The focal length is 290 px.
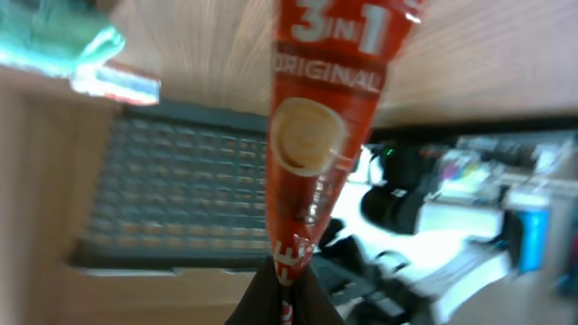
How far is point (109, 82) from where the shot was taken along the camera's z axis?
285 mm

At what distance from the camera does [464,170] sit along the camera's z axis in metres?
0.425

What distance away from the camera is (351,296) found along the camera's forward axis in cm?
37.8

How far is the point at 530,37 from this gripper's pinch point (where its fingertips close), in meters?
0.143

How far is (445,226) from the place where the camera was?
464 mm

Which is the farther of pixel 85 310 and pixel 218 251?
pixel 85 310

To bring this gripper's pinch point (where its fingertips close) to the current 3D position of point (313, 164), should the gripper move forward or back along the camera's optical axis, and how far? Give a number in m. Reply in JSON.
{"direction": "back", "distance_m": 0.029}

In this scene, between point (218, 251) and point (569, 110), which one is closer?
point (569, 110)

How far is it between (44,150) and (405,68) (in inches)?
37.36

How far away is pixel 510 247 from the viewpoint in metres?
0.522

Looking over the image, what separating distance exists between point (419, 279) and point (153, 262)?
0.440 metres

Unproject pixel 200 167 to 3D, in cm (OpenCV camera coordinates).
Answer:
(-14.6, 1.0, 49.6)

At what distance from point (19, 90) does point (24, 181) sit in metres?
0.249

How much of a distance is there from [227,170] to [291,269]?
17.72 inches

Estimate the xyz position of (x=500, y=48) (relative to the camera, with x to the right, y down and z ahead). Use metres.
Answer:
(0.104, -0.055, 0.140)

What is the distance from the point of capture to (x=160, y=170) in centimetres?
47.6

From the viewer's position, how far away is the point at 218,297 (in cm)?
98.0

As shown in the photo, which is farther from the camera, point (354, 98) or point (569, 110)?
point (569, 110)

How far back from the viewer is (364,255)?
0.433 meters

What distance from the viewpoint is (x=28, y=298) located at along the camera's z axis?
0.802m

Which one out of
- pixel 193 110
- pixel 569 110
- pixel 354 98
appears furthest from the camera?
pixel 193 110

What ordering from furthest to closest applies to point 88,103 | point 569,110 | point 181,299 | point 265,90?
1. point 181,299
2. point 88,103
3. point 265,90
4. point 569,110

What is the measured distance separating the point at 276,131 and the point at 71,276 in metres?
1.039

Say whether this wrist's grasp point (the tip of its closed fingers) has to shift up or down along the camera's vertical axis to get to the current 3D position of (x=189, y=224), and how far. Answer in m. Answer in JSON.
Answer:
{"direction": "down", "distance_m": 0.070}

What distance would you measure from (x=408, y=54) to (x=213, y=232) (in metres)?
0.427

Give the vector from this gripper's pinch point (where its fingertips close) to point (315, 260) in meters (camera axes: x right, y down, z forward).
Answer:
(0.038, 0.092, 0.279)

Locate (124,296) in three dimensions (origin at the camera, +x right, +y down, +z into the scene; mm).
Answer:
(-491, 410, 880)
